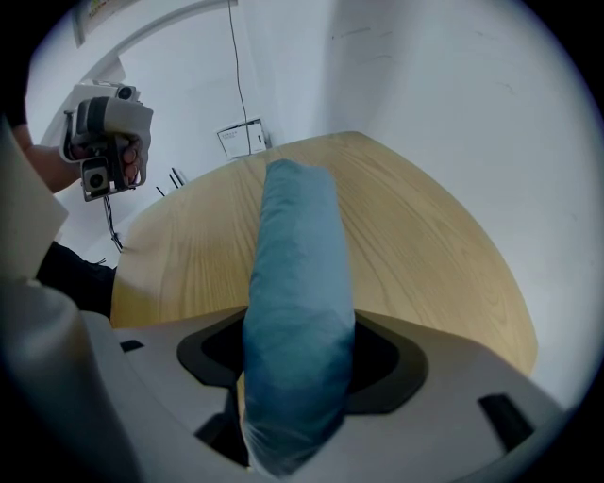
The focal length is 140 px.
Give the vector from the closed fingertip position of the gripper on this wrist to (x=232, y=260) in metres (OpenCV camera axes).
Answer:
(-0.070, -0.030, 0.041)

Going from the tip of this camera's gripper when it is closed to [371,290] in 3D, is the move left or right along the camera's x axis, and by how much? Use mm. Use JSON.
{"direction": "right", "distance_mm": 70}

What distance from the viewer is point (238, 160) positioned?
10.58 inches

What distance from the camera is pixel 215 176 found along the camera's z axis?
0.246m

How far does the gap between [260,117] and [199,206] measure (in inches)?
35.26

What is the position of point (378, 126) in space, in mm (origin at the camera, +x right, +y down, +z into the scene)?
(170, -253, 247)

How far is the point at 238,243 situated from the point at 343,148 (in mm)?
269

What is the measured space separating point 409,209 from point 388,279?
0.107 meters

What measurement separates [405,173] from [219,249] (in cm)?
31.2

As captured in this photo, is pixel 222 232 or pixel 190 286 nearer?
pixel 190 286

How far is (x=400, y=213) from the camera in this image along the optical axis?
0.528 ft

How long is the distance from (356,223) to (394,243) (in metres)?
0.048

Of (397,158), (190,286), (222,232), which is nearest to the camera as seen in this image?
(190,286)

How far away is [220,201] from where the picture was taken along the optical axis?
203mm

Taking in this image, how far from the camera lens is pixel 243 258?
0.147 m

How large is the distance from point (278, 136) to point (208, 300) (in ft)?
3.352

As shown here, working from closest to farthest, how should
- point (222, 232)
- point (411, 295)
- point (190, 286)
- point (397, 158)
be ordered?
1. point (411, 295)
2. point (190, 286)
3. point (222, 232)
4. point (397, 158)

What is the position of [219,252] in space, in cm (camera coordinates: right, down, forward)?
(-9.8, 1.5, 15.5)

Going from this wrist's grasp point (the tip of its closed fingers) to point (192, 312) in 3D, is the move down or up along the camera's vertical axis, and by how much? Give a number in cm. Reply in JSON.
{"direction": "down", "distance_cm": 2.4}

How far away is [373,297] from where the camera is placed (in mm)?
116

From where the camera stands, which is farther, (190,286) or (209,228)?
(209,228)

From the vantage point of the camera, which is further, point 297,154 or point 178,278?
point 297,154

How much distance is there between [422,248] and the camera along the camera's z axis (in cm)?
13.4

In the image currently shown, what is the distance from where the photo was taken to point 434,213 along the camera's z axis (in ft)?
0.514

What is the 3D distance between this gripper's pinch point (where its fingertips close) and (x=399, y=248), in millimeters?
124

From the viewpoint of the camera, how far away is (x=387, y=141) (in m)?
0.250

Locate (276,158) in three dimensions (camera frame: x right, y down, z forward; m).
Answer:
(-0.052, -0.161, 0.255)
